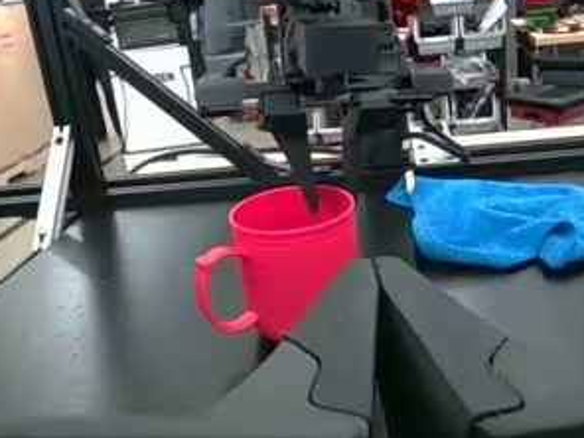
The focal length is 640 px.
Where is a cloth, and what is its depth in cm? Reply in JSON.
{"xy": [496, 223], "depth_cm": 56.8}
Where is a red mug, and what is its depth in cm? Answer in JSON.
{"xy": [294, 243], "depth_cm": 41.5}
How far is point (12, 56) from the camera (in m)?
3.662
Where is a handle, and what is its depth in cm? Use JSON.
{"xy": [233, 326], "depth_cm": 44.7}
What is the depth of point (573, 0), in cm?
269.4
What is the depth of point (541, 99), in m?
3.132
